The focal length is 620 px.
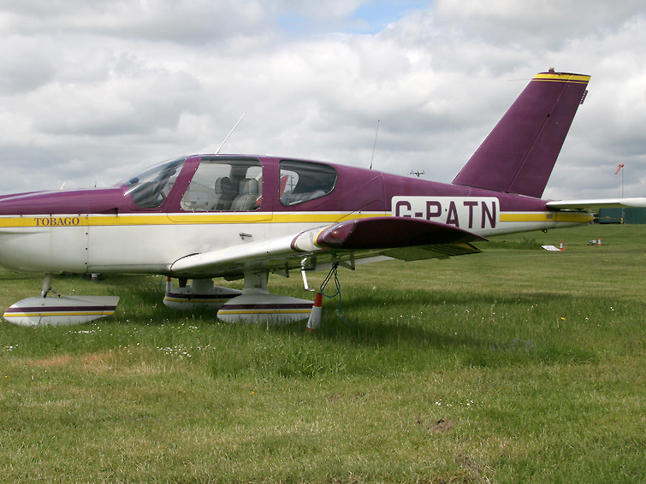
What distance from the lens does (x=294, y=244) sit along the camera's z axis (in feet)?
20.1

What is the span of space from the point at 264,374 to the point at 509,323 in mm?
3664

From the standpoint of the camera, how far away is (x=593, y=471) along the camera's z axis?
326 centimetres

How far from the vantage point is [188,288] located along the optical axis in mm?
9147

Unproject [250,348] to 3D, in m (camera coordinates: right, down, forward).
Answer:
(-0.70, 1.03, 5.94)

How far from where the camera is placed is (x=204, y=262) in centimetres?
719

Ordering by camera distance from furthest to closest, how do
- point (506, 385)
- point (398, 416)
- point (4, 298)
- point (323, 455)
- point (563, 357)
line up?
point (4, 298)
point (563, 357)
point (506, 385)
point (398, 416)
point (323, 455)

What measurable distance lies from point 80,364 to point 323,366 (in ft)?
7.30

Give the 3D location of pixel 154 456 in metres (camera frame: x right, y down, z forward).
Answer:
(-0.95, 1.21, 3.45)

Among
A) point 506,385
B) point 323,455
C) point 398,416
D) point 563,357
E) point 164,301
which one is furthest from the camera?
point 164,301

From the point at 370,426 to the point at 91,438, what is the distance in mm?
1750

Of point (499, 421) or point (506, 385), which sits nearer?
point (499, 421)

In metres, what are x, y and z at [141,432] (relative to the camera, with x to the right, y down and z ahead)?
(-1.15, 1.21, 3.87)

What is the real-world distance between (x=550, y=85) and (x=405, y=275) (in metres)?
7.08

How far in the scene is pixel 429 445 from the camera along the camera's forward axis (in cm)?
367

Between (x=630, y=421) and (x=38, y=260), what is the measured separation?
654 cm

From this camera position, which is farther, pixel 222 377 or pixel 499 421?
pixel 222 377

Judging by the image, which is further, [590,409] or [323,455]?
[590,409]

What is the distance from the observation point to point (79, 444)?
363 centimetres

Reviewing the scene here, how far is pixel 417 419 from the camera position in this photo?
13.6 feet

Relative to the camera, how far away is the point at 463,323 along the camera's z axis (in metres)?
7.71

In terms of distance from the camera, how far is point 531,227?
31.1 ft

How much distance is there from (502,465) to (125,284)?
1102 centimetres
